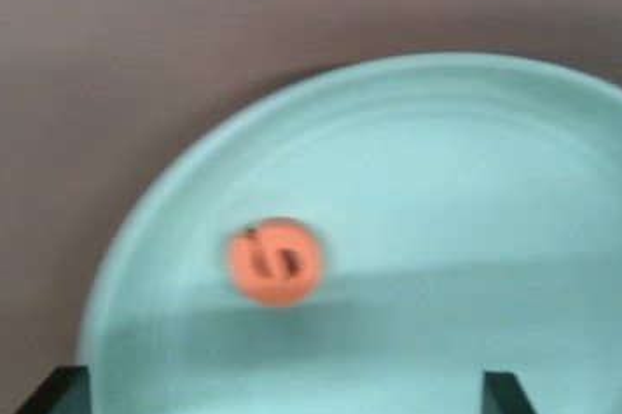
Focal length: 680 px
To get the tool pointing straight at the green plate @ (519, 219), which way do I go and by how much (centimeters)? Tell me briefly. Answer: Roughly 6.6 centimetres right and 3.2 centimetres up.
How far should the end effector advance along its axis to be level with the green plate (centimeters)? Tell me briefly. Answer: Looks like 4.1 centimetres.
